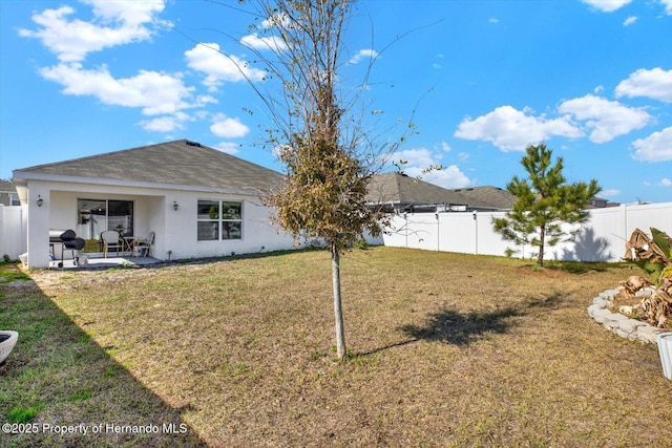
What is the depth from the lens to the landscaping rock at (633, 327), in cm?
479.3
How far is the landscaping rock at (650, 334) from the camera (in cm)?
453.1
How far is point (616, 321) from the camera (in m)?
5.092
